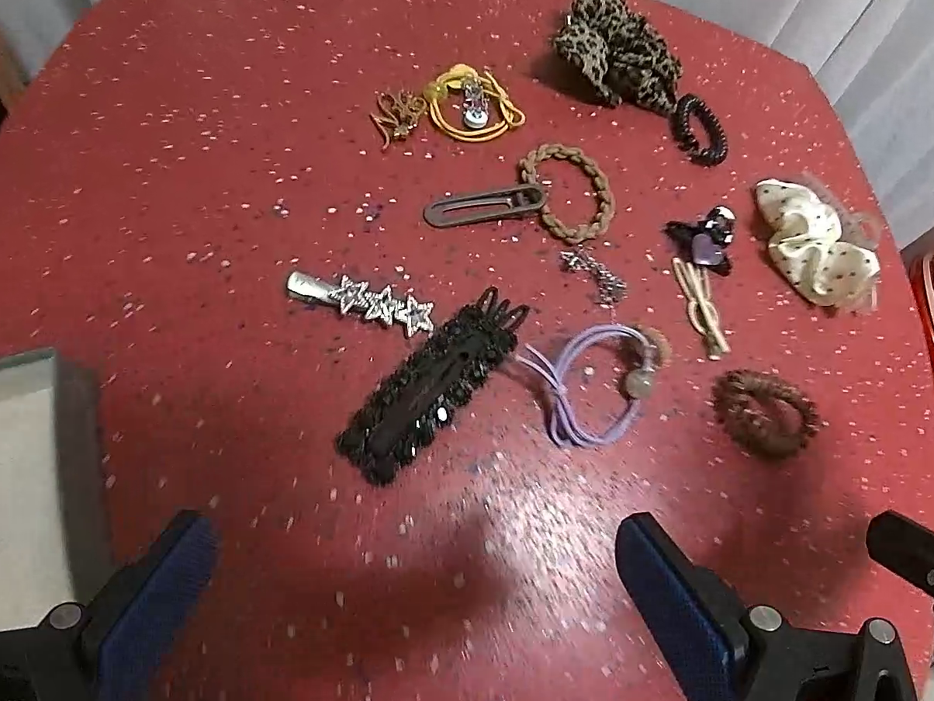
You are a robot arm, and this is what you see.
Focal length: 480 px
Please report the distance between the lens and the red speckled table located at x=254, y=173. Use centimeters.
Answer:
approx. 22.3 cm
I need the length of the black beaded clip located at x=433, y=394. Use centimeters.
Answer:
approx. 9.5 cm
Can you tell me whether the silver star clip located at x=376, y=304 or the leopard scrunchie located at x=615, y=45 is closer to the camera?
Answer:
the silver star clip
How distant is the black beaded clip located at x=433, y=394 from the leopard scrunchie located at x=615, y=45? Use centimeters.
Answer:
approx. 25.1 cm
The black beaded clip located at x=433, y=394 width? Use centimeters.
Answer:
approx. 2.9 cm
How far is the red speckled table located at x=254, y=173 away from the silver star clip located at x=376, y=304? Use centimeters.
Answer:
approx. 10.4 cm
